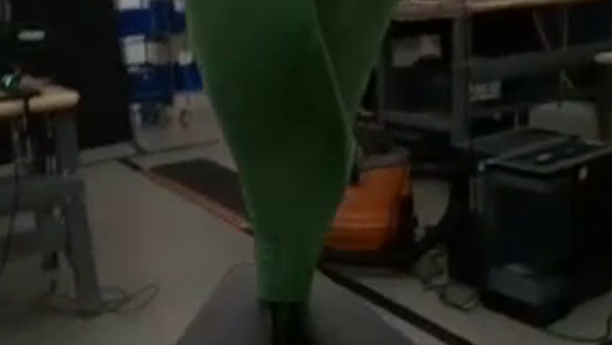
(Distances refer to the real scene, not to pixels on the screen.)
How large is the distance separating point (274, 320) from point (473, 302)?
2.686 m

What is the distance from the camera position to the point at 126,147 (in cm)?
463.0

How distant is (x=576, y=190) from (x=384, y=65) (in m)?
2.001

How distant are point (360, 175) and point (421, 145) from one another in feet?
2.019

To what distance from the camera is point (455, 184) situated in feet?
9.229

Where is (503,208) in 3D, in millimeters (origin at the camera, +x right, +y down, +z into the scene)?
(683, 126, 2546)

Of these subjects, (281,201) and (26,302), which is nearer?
(281,201)

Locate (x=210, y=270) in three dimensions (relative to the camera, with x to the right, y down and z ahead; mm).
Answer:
(-406, 411, 2897)

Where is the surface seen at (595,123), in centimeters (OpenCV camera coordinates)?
(177.8, -29.9, 455.4)

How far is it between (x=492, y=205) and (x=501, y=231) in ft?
0.338

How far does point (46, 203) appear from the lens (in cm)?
256.0

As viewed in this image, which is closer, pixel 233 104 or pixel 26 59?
pixel 233 104

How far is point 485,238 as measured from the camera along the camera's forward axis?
2647mm

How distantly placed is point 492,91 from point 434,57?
0.415 m

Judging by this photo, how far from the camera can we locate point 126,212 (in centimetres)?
364.6

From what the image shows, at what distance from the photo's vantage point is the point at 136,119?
495.8cm

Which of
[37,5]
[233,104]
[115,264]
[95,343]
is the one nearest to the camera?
[233,104]

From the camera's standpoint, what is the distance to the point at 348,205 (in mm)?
2921

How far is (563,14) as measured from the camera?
13.928 feet

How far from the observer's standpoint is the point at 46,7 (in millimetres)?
4099

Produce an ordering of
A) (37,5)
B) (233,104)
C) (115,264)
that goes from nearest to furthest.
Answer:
1. (233,104)
2. (115,264)
3. (37,5)

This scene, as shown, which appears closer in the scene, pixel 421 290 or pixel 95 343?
pixel 95 343

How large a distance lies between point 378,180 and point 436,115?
1325mm
